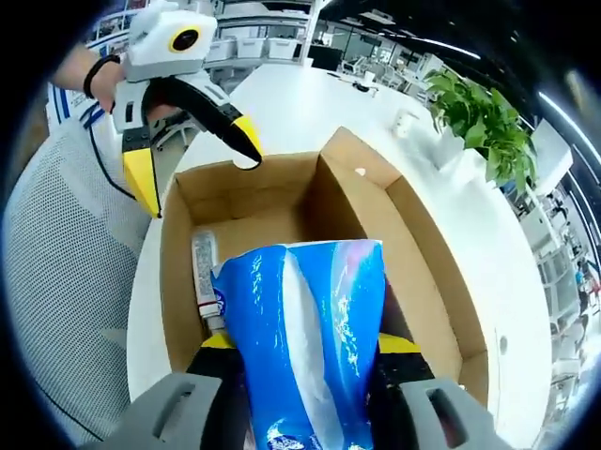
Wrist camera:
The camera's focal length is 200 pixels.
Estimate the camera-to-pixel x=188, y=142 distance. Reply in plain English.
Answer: The camera is 145 cm from pixel x=188, y=142.
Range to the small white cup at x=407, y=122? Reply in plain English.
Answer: It's 45 cm away.
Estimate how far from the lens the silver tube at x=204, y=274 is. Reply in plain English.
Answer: Depth: 17 cm.
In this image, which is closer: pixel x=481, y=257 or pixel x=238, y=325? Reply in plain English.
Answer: Pixel x=238, y=325, it seems.
